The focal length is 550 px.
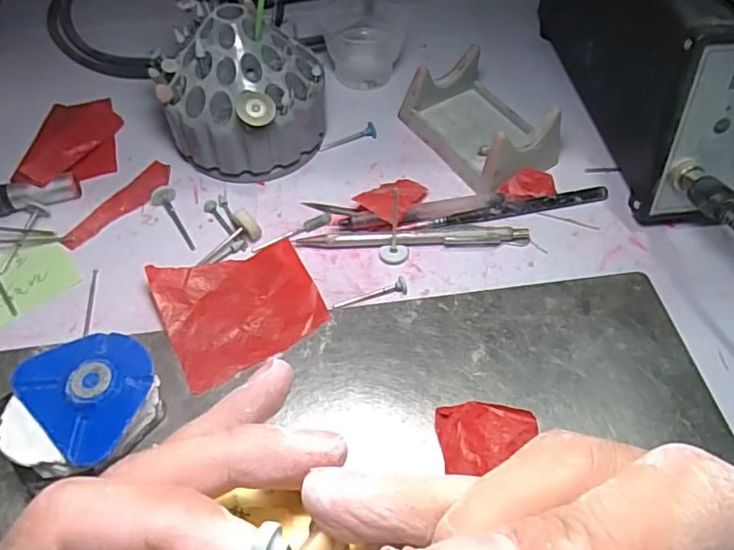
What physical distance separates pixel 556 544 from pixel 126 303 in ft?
0.92

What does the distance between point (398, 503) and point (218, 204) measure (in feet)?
0.90

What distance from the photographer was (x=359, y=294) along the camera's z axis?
0.32 meters

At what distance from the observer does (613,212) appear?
353mm

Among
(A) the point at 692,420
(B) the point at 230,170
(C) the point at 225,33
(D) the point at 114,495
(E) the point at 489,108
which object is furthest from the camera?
(E) the point at 489,108

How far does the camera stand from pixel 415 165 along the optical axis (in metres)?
0.38

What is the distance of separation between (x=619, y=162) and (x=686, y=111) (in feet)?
0.24

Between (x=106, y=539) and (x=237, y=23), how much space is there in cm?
28.9

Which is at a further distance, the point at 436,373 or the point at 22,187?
the point at 22,187

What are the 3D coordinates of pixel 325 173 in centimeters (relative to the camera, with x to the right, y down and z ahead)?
(-2.8, -6.8, 37.0)

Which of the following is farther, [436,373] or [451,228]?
[451,228]

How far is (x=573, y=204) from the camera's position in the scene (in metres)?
0.35

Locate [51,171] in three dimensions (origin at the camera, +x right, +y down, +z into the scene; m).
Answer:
(-0.196, -0.064, 0.343)

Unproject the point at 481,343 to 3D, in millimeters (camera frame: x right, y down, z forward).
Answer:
(62, 37, 299)

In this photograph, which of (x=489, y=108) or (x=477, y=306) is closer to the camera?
(x=477, y=306)

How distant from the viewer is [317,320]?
1.001ft

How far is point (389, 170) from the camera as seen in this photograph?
1.224ft

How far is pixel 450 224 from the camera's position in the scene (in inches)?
13.39

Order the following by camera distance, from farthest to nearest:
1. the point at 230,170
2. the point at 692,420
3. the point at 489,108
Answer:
the point at 489,108, the point at 230,170, the point at 692,420

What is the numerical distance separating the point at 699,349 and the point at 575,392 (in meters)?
0.08

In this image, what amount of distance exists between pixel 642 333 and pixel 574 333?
38 mm

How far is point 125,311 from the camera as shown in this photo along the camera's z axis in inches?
12.17

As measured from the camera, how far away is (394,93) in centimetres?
42.1
